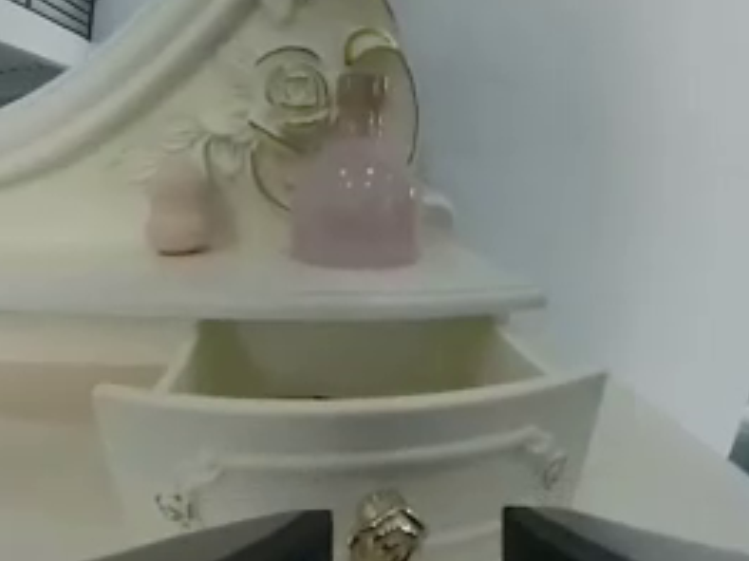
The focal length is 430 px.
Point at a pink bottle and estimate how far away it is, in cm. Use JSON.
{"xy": [354, 195], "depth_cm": 21.9}
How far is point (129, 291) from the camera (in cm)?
17.5
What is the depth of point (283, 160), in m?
0.264
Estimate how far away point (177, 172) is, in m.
0.224
